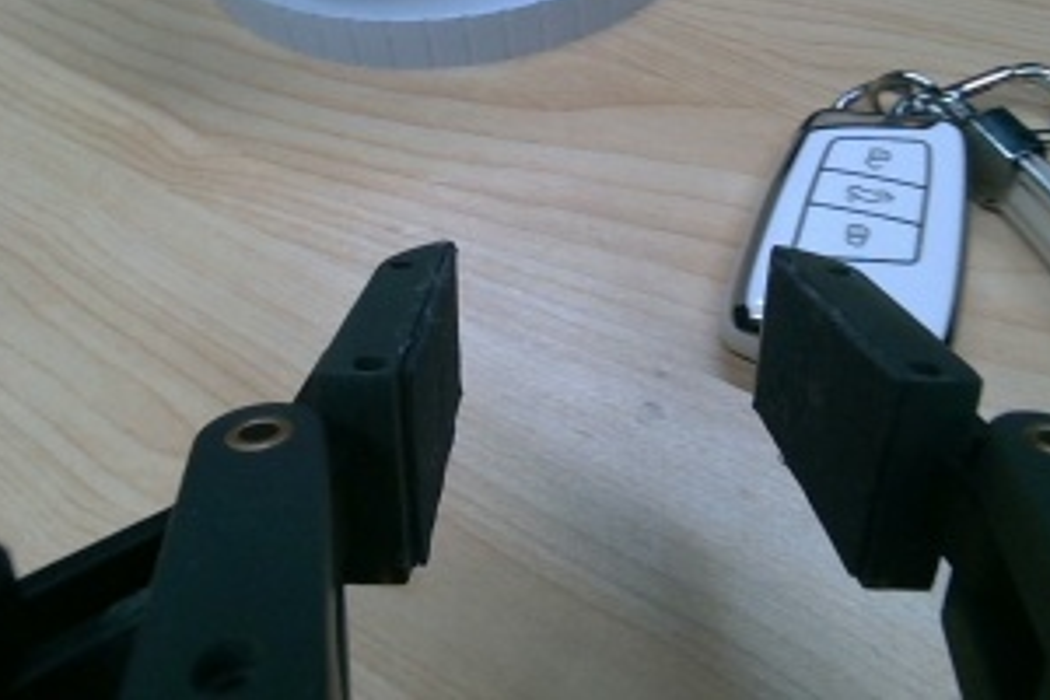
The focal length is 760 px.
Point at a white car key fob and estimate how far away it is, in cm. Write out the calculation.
Pixel: (866, 201)
Edge pixels: (757, 228), (965, 251)
Size in pixels = √((965 - 757)² + (251 - 228)²) = 209 px
Actual size ≈ 3.9 cm
Depth = focal length × actual size / size in pixels = 760 × 3.9 / 209 = 14.2 cm
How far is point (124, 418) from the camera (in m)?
0.150
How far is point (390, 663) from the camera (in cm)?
12.3
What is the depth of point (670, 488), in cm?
13.7
